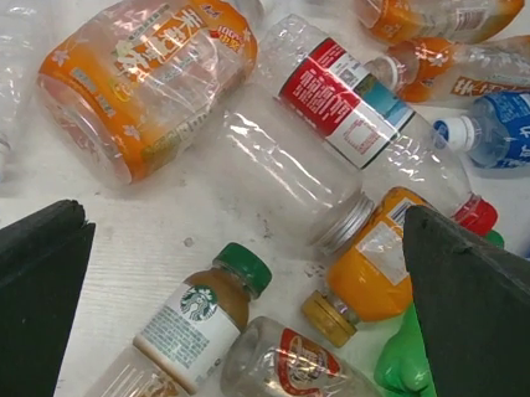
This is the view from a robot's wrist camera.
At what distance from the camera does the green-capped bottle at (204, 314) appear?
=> Roughly 13.2 inches
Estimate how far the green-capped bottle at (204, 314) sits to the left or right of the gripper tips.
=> Left 1.2 inches
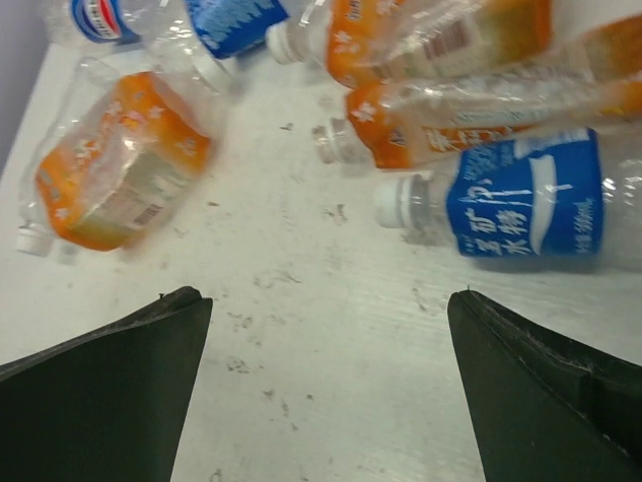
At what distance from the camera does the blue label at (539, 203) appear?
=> Roughly 7.8 inches
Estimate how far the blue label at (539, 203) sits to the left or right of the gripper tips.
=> Right 3.7 inches
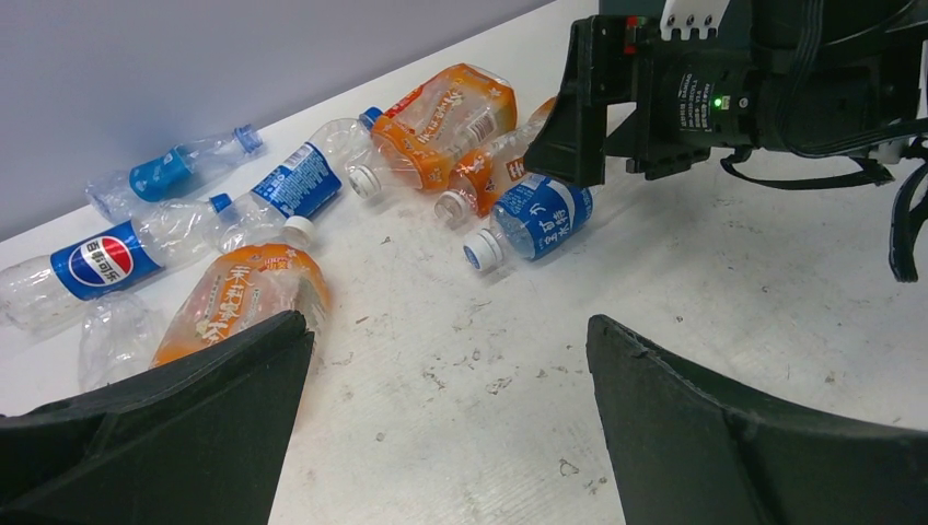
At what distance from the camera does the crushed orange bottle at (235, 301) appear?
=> Roughly 15.0 inches
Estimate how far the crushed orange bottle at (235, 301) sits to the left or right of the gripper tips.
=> Left 7.0 inches
